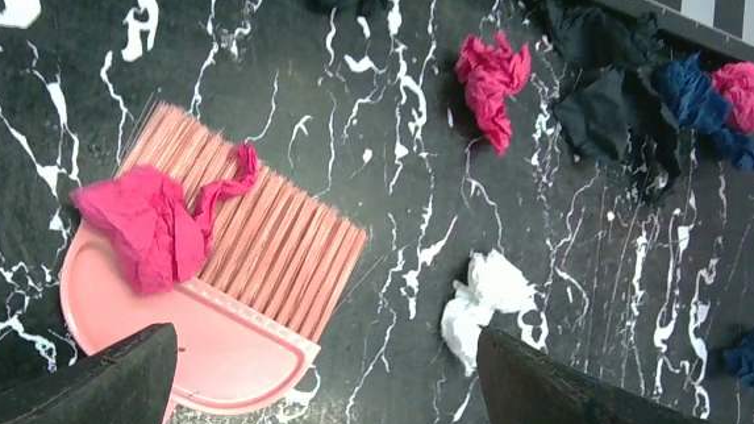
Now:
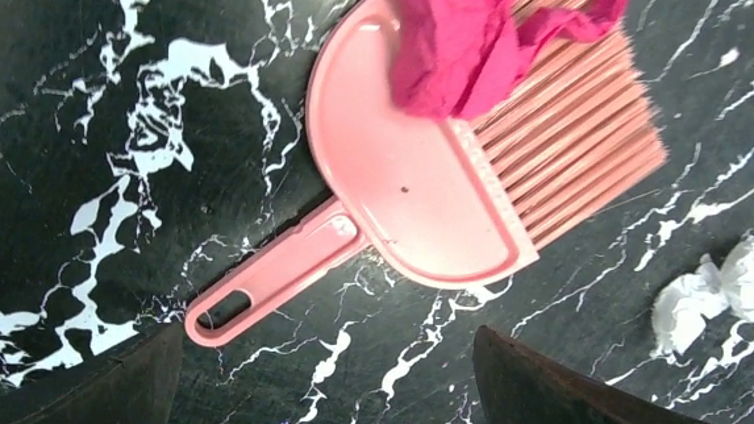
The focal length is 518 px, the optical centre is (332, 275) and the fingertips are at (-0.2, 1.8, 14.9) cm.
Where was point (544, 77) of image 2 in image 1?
[237, 225]
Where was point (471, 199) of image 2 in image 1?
[239, 329]
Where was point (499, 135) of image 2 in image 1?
[232, 277]
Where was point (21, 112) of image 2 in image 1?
out of view
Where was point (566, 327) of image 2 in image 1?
[389, 388]
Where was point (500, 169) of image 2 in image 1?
[248, 299]
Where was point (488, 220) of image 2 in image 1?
[263, 338]
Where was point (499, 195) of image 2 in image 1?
[257, 317]
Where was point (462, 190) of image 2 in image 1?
[227, 326]
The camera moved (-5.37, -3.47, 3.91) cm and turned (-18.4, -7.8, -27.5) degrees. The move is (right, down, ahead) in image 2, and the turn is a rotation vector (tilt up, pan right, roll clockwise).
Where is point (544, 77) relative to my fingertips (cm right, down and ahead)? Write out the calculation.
In image 1: (237, 225)
Lens distortion: small
With the camera's turn undone = (237, 225) rotated by (18.4, 7.8, 27.5) degrees = (379, 28)
Parallax in x = 379 - 544 = -165 px
Pixels from centre = 379 - 332 = 47 px
Depth = (focal length · move right - pixels from centre · move ahead) / parallax = (518 · (-5.37) - 47 · 3.91) / (-165) = (-2781.66 - 183.77) / (-165) = -2965.43 / (-165) = 18.0 cm
Right of the camera = (x - centre x) · depth / focal length = (544 - 332) · 18.0 / 518 = 7.4 cm
Down from the camera = (y - centre y) · depth / focal length = (77 - 275) · 18.0 / 518 = -6.9 cm
Offset = (right, down, depth) - fingertips = (7.4, -6.9, 18.0) - (-0.2, 1.8, 14.9) = (7.6, -8.7, 3.1) cm
If I closed now, would that point be between the fingertips? no
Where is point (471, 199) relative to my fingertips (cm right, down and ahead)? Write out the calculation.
In image 1: (239, 329)
Lens distortion: small
With the camera's turn undone = (239, 329) rotated by (18.4, 7.8, 27.5) degrees = (332, 134)
Parallax in x = 332 - 471 = -139 px
Pixels from centre = 332 - 332 = 0 px
Depth = (focal length · move right - pixels from centre · move ahead) / parallax = (518 · (-5.37) - 0 · 3.91) / (-139) = (-2781.66 - 0) / (-139) = -2781.66 / (-139) = 20.0 cm
Right of the camera = (x - centre x) · depth / focal length = (471 - 332) · 20.0 / 518 = 5.4 cm
Down from the camera = (y - centre y) · depth / focal length = (199 - 275) · 20.0 / 518 = -2.9 cm
Offset = (right, down, depth) - fingertips = (5.4, -2.9, 20.0) - (-0.2, 1.8, 14.9) = (5.6, -4.7, 5.1) cm
If I closed now, would that point be between the fingertips? no
